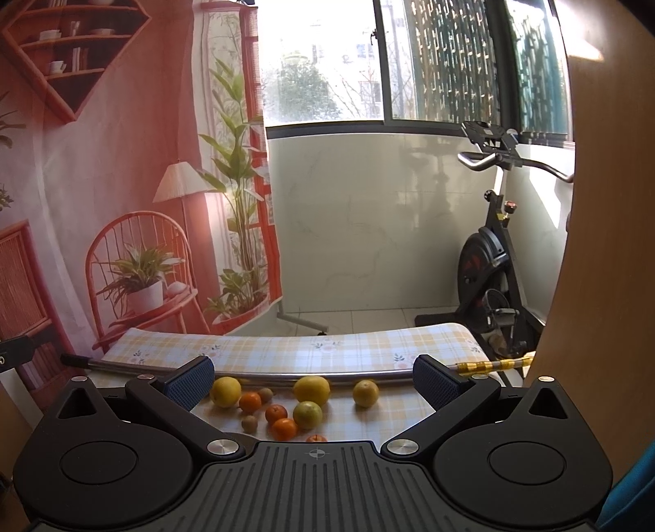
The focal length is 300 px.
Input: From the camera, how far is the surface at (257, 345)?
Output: approx. 70.9 cm
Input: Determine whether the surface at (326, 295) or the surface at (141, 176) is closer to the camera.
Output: the surface at (141, 176)
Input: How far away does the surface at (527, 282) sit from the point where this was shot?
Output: approx. 114.2 cm
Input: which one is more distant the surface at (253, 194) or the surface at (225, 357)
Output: the surface at (253, 194)
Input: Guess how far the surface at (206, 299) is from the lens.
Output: approx. 116.7 cm
